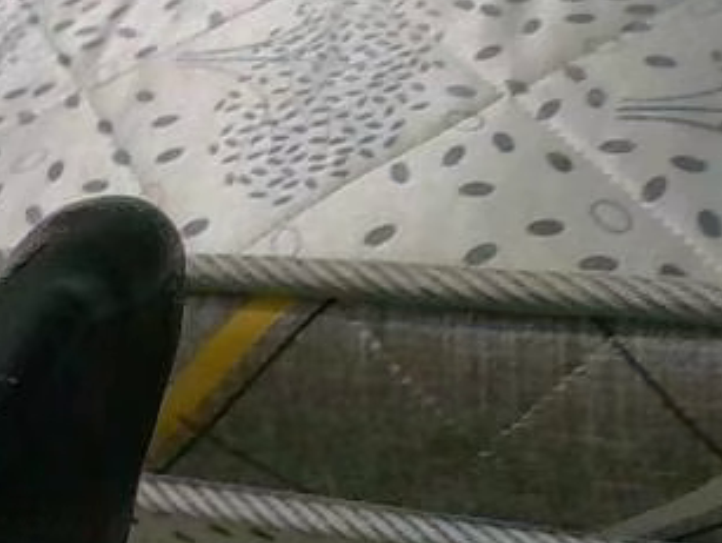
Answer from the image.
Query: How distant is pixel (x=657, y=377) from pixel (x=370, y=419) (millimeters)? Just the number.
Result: 74
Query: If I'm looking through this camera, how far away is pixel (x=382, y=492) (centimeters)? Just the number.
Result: 26.5
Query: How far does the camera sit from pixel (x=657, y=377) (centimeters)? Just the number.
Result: 21.9
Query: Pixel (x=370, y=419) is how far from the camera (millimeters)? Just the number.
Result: 251
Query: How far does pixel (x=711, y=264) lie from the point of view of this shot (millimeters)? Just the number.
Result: 223
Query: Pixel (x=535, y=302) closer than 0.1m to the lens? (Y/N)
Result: N
